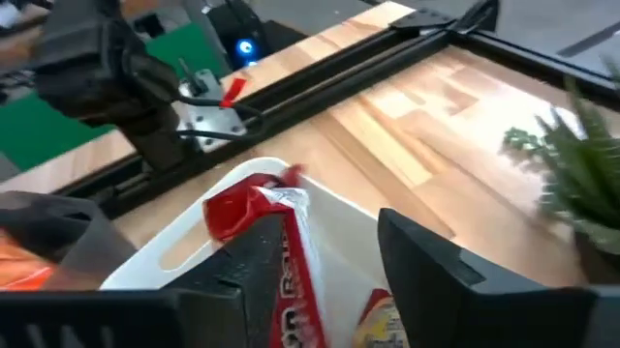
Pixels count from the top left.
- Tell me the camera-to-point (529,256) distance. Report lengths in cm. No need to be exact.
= 20
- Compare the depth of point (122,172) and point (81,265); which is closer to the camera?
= point (81,265)
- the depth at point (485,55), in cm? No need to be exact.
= 36
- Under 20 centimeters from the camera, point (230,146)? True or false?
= False.
